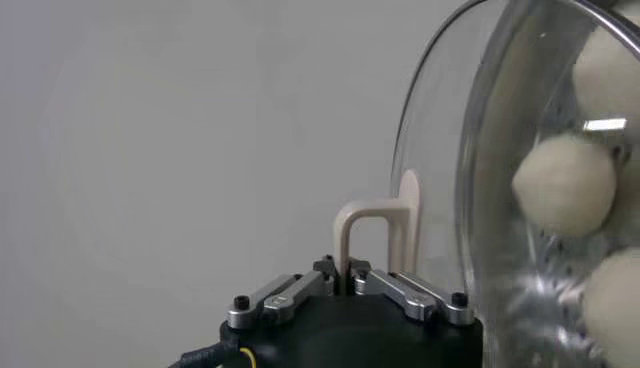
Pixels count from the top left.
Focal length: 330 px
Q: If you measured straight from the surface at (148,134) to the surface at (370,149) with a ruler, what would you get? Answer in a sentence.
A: It's about 352 mm.
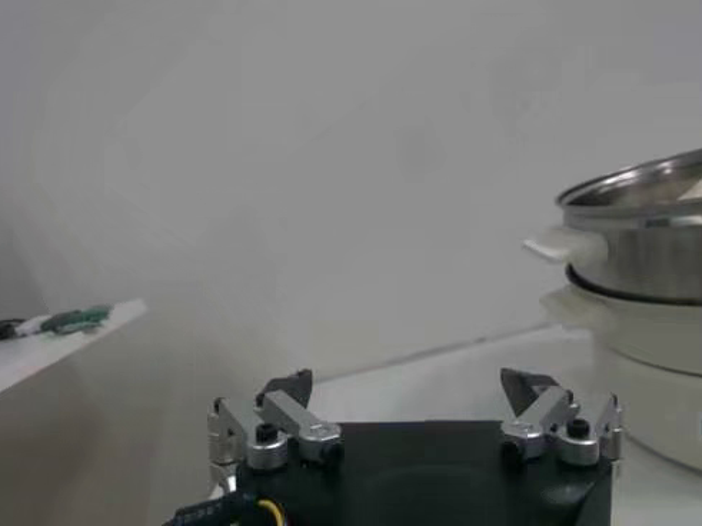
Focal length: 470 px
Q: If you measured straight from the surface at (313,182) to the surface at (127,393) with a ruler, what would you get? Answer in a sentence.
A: It's about 454 mm.
